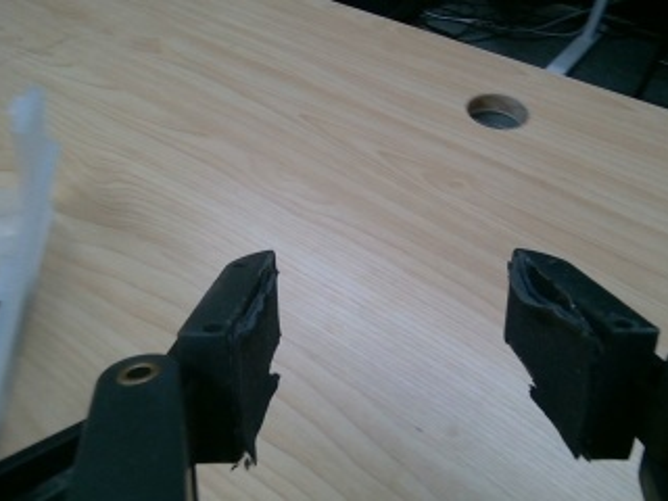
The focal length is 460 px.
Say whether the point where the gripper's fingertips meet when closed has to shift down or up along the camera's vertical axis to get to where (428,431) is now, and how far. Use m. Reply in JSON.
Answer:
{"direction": "down", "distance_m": 0.077}

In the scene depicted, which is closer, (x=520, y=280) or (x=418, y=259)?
(x=520, y=280)

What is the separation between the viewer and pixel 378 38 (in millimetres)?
436

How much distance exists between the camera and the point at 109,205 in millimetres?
305

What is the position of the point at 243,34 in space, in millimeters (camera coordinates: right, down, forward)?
(-89, -212, 448)

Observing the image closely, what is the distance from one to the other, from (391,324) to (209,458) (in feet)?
0.571

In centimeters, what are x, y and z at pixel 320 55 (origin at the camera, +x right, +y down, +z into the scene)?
(-1.2, -18.0, 41.8)

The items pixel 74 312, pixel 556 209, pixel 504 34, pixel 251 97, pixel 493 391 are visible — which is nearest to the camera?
pixel 493 391

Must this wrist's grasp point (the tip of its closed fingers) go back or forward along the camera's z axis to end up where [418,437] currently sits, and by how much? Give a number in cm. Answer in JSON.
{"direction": "forward", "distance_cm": 9.3}

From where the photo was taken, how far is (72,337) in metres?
0.244

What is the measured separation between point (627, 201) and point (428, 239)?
0.140m

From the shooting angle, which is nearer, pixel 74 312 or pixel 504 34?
pixel 74 312

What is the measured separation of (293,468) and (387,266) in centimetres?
12.0

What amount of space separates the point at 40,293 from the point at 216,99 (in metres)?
0.202

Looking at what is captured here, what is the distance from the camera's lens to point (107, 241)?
0.936 ft

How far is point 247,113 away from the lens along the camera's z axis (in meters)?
0.366

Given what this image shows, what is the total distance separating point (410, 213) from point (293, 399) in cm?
13.8

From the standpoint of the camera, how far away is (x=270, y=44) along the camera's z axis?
1.422ft

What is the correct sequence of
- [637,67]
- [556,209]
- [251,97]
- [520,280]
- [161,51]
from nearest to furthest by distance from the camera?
[520,280] → [556,209] → [251,97] → [161,51] → [637,67]

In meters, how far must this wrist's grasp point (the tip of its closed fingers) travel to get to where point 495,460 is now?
0.135

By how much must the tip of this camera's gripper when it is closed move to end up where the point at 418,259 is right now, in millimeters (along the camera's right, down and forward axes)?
(37, -1, 156)

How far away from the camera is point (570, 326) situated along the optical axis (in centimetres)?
7.4

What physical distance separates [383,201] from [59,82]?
0.311 metres

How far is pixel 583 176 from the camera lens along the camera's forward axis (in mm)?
308

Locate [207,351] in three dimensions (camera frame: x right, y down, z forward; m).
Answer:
(-0.019, 0.016, 0.071)

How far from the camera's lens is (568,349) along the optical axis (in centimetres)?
7.5

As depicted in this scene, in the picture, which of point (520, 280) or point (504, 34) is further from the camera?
point (504, 34)
